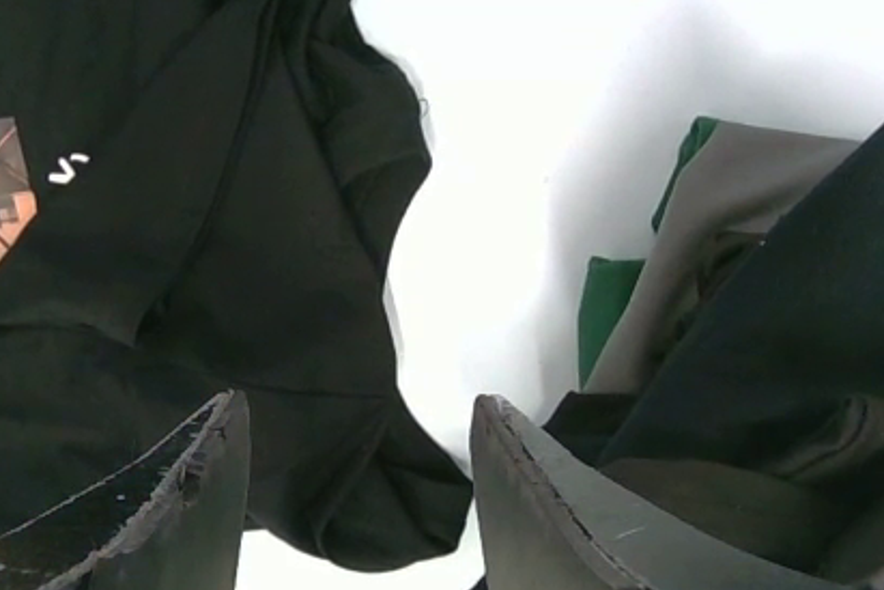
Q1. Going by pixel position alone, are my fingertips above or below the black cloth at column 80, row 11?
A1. In the photo, the fingertips are below the black cloth at column 80, row 11.

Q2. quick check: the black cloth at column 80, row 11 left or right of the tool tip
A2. Left, I think.

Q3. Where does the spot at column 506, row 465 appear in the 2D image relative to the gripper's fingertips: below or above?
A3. In the 2D image, the spot at column 506, row 465 is below the gripper's fingertips.

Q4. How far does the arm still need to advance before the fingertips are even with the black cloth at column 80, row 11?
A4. About 9.2 inches, forward only.

